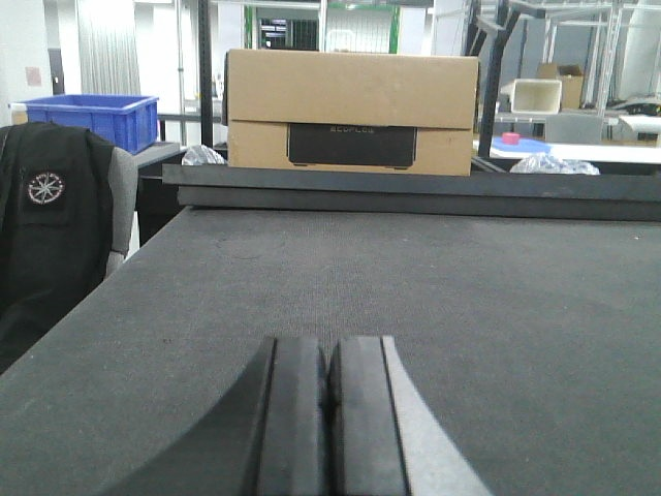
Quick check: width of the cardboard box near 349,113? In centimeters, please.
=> The cardboard box near 349,113: about 20.8 centimeters.
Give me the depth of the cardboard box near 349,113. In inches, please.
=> About 36.2 inches.
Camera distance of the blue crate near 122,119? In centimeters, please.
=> Maybe 140.2 centimeters.
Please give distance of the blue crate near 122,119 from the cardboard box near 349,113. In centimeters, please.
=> Around 76.7 centimeters, point to point.
